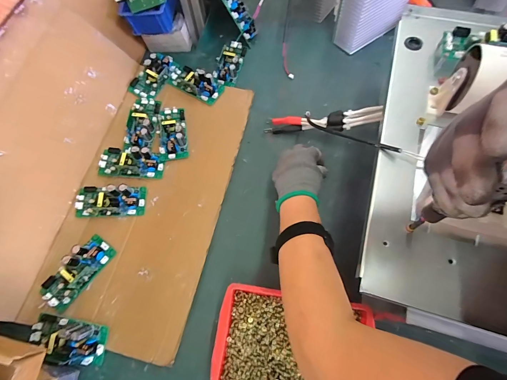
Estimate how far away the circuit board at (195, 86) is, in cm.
57.7
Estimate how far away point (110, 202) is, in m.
0.47
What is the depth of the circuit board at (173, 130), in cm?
53.1
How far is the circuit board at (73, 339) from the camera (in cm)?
39.6
